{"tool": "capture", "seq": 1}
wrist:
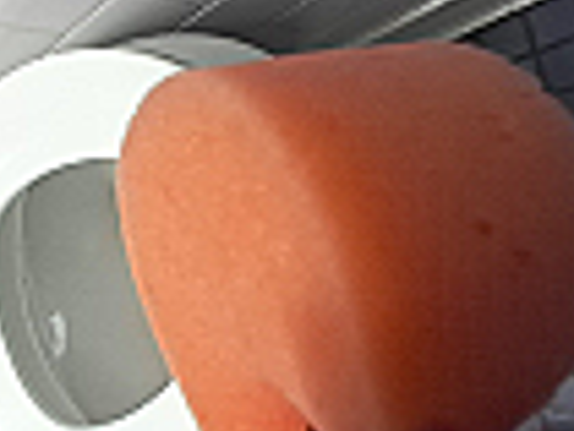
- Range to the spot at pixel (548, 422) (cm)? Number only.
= 57.3
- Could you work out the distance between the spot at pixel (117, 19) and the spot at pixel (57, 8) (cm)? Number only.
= 5.3
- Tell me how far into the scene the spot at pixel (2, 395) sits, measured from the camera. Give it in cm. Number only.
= 46.8
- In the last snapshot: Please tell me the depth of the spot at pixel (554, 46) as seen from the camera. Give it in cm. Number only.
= 51.6
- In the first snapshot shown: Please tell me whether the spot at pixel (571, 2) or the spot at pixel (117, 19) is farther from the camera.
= spot at pixel (571, 2)
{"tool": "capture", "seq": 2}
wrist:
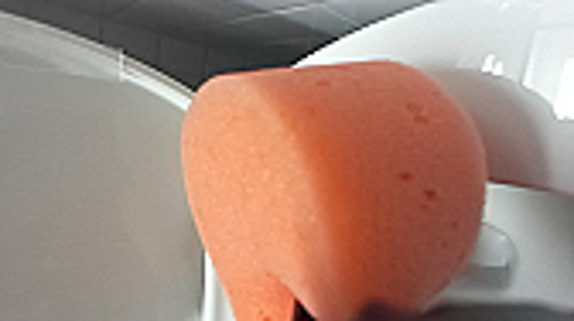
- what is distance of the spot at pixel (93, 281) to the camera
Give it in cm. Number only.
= 24.4
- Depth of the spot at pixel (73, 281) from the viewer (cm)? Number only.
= 23.8
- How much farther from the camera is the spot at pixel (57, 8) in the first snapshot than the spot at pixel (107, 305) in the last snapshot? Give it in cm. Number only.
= 10.0
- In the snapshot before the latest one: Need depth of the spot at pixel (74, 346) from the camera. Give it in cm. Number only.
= 51.4
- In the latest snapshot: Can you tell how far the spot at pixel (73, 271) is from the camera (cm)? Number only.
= 23.8
